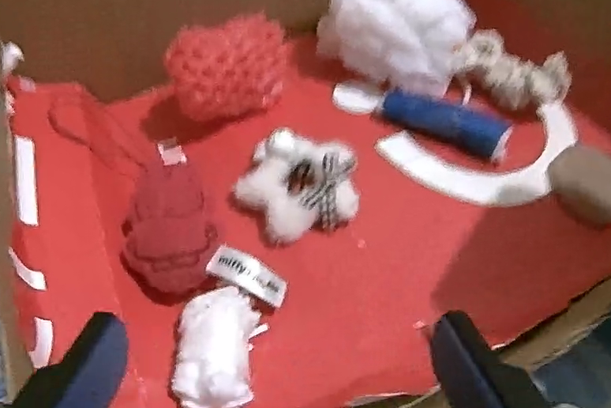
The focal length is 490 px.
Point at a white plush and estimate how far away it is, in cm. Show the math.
Pixel: (215, 354)
Opposite edges: (176, 343), (249, 354)
Span in pixels = √((249 − 176)² + (354 − 343)²) = 74 px
True span ≈ 2.9 cm
Depth = focal length × true span ÷ span in pixels = 490 × 2.9 ÷ 74 = 19.2 cm
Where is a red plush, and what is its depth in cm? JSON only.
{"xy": [172, 230], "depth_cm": 20.4}
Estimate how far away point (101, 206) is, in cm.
23.0
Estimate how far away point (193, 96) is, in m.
0.254
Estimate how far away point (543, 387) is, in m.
0.172
